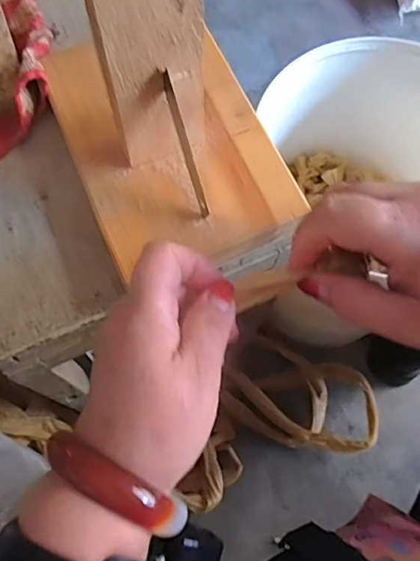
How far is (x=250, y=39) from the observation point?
3.462ft

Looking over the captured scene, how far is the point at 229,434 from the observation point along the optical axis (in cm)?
78.7

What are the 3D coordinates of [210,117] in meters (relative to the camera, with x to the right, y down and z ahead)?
(0.000, -0.123, 0.392)

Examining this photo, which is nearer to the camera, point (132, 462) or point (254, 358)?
point (132, 462)

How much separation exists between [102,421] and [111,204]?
7.19 inches

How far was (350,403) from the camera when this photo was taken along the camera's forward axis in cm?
79.5

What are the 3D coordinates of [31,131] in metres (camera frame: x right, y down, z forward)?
(-0.143, -0.120, 0.418)

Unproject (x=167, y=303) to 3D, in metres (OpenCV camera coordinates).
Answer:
(-0.020, 0.011, 0.246)

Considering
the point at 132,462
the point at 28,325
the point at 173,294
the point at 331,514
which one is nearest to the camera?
the point at 132,462

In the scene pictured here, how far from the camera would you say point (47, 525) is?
211mm

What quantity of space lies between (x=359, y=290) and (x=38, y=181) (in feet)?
0.874

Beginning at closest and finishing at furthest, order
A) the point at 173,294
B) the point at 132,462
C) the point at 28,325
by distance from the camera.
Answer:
the point at 132,462, the point at 173,294, the point at 28,325

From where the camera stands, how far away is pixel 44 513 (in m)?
0.214

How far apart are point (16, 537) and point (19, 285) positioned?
0.198 meters

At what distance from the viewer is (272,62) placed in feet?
3.486

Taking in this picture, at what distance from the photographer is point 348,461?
780 millimetres

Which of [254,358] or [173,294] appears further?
[254,358]

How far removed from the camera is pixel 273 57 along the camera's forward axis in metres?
1.062

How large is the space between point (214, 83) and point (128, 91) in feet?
0.388

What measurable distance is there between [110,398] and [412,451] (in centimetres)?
68.4

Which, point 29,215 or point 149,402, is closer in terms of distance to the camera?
point 149,402

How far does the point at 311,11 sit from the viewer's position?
1.071 meters
